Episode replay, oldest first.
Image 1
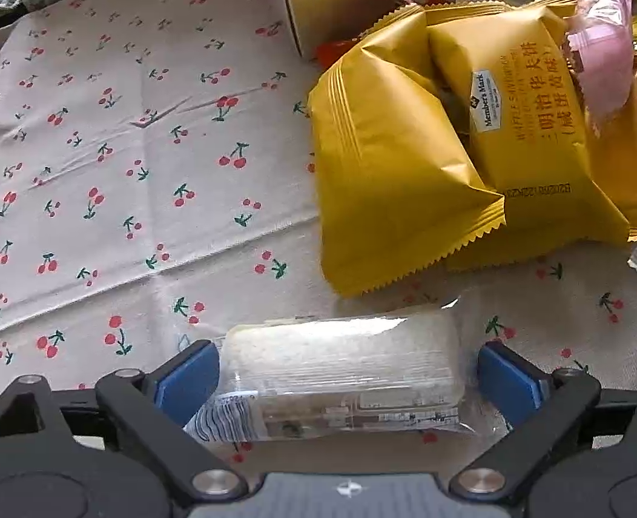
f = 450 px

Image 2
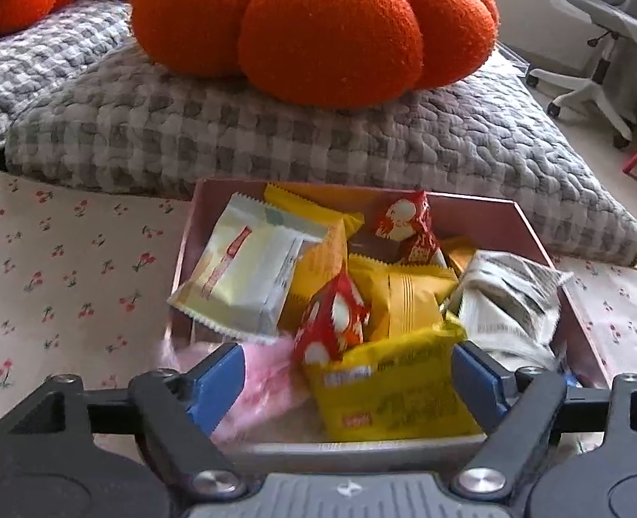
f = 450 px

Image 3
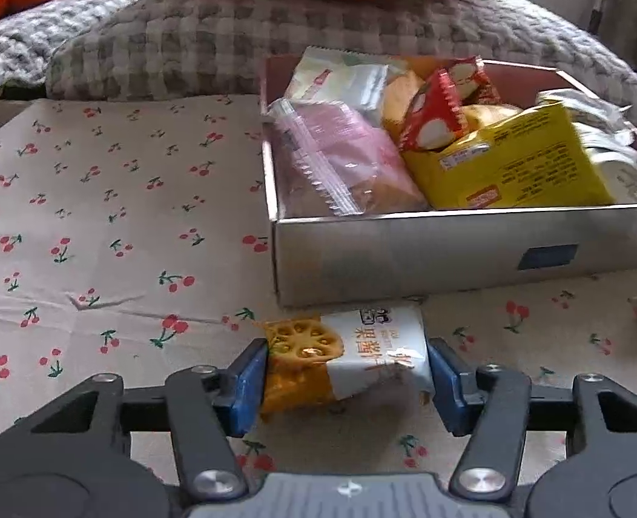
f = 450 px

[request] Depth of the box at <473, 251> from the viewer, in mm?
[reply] Its depth is about 181 millimeters.
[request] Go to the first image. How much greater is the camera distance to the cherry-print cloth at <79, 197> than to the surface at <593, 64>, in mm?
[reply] Looks like 77 millimeters.
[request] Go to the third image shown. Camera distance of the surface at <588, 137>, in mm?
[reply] Approximately 217 millimeters.
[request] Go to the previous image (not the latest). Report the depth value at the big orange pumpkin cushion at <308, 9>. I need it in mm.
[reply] 278 millimeters from the camera.
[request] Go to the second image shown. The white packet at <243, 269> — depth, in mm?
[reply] It's about 236 millimeters away.
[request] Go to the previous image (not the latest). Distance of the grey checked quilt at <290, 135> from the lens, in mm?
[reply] I'd say 348 millimeters.
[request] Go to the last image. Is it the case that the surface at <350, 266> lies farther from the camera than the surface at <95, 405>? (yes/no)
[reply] Yes.
